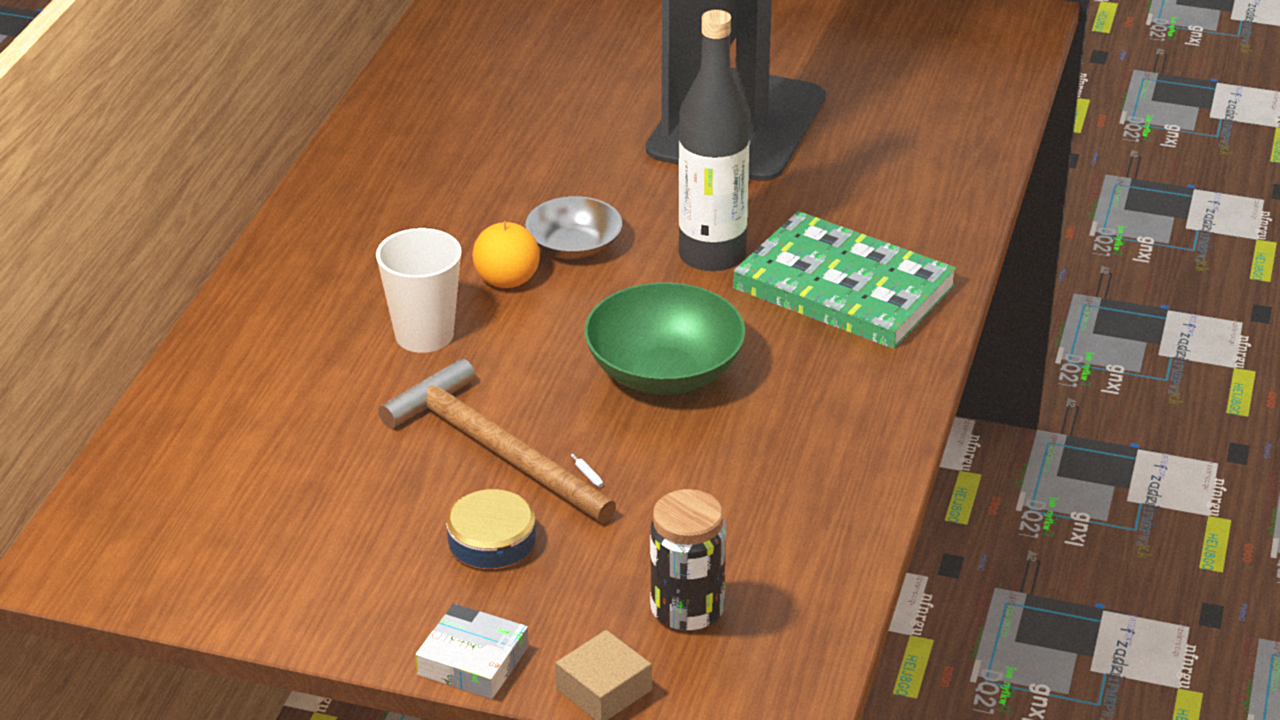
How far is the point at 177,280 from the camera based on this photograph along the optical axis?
269.9cm

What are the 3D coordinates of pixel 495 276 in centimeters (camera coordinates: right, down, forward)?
(-15.7, -9.1, 272.9)

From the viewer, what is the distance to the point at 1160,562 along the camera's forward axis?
136.35 inches

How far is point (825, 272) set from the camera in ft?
9.00

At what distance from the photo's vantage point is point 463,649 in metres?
2.27

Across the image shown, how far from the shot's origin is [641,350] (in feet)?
8.74

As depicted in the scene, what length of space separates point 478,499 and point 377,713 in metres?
0.89

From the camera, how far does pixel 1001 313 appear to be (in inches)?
141.24

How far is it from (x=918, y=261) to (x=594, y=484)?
498mm

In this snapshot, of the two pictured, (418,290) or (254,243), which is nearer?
(418,290)

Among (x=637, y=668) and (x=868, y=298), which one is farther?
(x=868, y=298)

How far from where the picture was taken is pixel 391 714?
127.47 inches

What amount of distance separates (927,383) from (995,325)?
39.47 inches

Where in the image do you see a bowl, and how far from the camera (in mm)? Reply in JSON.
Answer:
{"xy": [574, 227], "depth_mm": 2847}

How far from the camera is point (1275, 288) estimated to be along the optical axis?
13.034ft

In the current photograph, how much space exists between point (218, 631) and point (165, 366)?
16.48 inches

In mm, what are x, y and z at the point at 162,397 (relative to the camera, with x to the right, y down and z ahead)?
(-498, 39, 2611)

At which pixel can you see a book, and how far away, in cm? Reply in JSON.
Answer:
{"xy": [845, 279], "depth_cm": 273.3}

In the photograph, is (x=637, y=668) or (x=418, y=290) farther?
(x=418, y=290)
